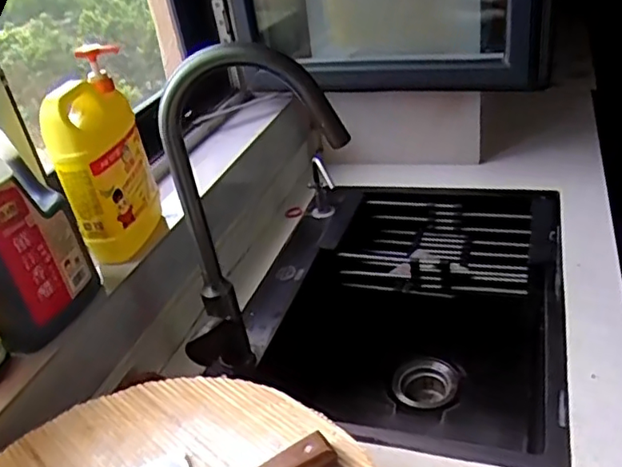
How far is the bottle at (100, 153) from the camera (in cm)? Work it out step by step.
Endpoints: (74, 51), (131, 257)
True span ≈ 28.7 cm
Span in pixels = sqrt((131 - 74)^2 + (257 - 51)^2) = 214 px
Focal length ≈ 600 px
Distance from the camera = focal length * true span / span in pixels = 600 * 28.7 / 214 = 80.5 cm
